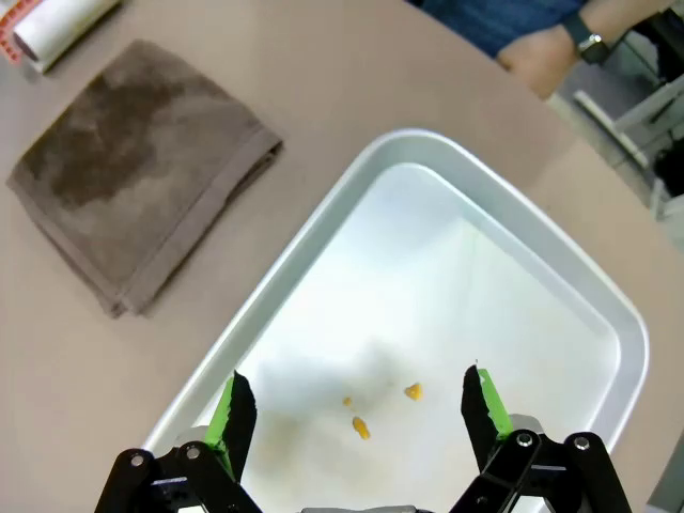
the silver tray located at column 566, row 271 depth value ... 10.7 inches
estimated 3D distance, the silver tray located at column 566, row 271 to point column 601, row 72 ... 81.1 inches
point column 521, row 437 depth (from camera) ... 3.8 inches
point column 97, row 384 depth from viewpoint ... 8.8 inches
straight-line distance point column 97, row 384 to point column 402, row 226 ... 9.4 inches
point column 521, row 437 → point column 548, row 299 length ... 8.2 inches
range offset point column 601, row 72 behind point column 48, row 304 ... 53.3 inches
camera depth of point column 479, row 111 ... 11.6 inches
